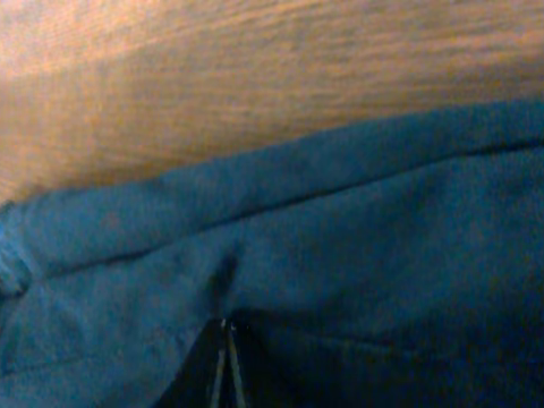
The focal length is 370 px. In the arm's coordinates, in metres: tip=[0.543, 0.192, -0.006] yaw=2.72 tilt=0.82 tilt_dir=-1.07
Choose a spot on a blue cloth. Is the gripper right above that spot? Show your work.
Blue cloth: at (324, 272)
Spot straight below the gripper: (248, 330)
Gap right in the picture ≈ 0.025 m
Gap up in the picture ≈ 0.019 m
Picture right, in the arm's axes = (cos(yaw), sin(yaw)) = (cos(2.72), sin(2.72)) = (-0.912, 0.409)
Picture up, in the arm's axes = (-sin(yaw), cos(yaw)) = (-0.409, -0.912)
Move = gap right · picture right + gap up · picture up = 0.025 · (-0.912, 0.409) + 0.019 · (-0.409, -0.912) = (-0.031, -0.007) m
New position = tip + move = (0.543, 0.192) + (-0.031, -0.007) = (0.512, 0.185) m
Length of the move = √((-0.031)² + (-0.007)²) = 0.032 m
Lined up (within 0.02 m)? 0.032 ≥ 0.02, so no
